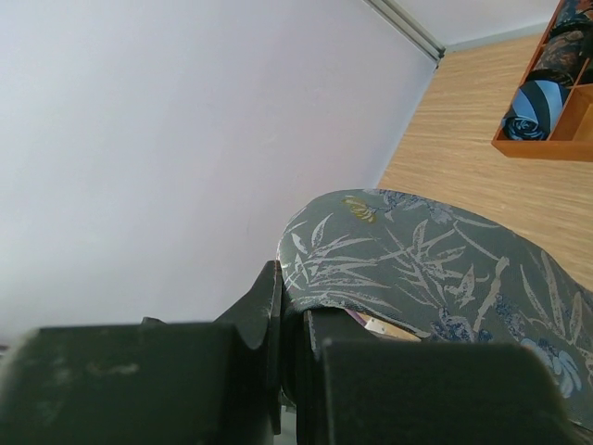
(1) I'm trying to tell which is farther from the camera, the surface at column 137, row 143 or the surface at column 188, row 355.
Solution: surface at column 137, row 143
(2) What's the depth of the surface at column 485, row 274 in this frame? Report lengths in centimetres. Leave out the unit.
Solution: 12.5
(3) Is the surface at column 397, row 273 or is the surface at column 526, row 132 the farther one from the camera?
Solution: surface at column 526, row 132
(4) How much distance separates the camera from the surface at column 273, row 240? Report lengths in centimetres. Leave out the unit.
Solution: 87.9
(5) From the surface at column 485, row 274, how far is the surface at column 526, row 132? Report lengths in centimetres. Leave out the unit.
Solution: 49.2
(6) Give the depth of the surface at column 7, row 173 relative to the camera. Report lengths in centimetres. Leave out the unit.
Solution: 65.3
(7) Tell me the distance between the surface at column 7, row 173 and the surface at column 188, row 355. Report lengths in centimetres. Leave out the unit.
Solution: 81.3
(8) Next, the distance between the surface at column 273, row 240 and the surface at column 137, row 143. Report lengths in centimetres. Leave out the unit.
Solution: 36.7
